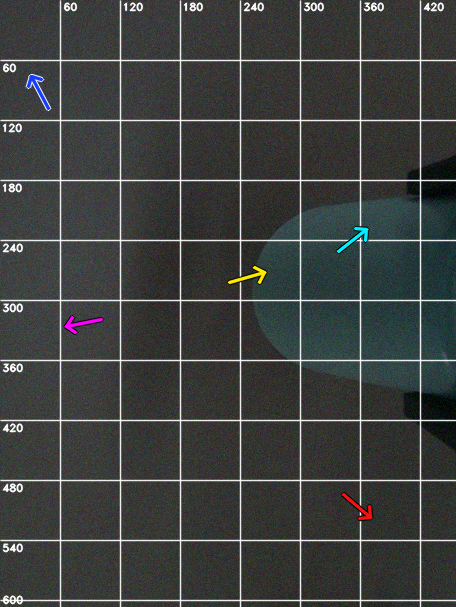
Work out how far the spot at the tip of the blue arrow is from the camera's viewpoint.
32.4 centimeters

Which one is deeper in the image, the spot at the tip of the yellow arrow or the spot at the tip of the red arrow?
the spot at the tip of the red arrow

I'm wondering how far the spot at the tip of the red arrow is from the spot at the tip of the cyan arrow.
33.5 centimeters

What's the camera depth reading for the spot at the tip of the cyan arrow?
14.9 centimeters

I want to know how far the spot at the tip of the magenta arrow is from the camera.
34.3 centimeters

